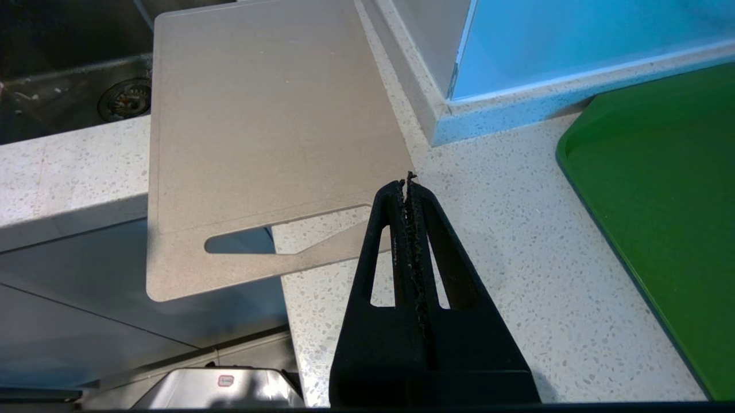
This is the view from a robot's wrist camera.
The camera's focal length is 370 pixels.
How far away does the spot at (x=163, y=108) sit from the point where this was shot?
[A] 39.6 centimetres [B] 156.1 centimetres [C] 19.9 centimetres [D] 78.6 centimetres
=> A
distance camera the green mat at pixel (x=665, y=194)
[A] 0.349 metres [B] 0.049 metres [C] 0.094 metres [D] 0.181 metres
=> A
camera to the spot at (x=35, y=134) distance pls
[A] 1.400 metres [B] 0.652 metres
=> B
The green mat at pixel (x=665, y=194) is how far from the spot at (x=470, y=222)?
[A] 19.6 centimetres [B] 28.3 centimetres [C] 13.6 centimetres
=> A
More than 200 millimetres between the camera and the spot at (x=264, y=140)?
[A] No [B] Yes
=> B
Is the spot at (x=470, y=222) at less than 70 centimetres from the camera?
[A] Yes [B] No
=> A
